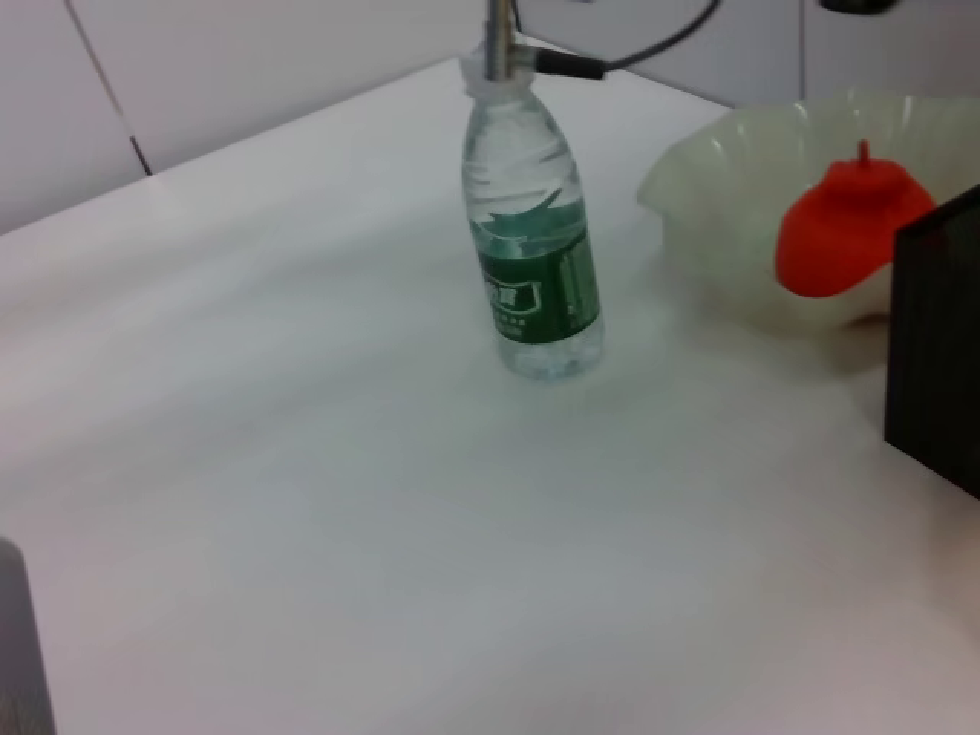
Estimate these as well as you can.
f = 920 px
What's the distance from my viewpoint to the bottle at <522, 187>?
A: 70.5 in B: 17.4 in C: 35.0 in
Answer: B
Can you tell whether the bottle at <522, 187> is broader than 0.9 in?
A: No B: Yes
Answer: B
